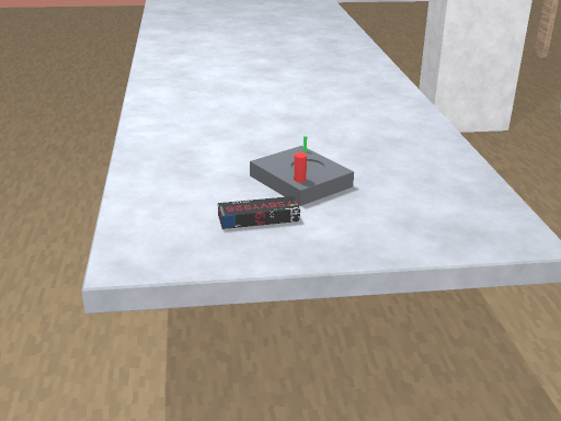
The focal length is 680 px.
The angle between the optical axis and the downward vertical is 61°.
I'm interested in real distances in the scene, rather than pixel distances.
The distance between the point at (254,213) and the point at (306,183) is 3.4 inches.
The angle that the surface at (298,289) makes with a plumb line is 0°.
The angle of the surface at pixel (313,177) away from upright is 86°.
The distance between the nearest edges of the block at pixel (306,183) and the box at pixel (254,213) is 0.4 inches.
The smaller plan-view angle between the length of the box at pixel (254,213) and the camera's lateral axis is 12°.
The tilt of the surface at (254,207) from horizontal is 2°.
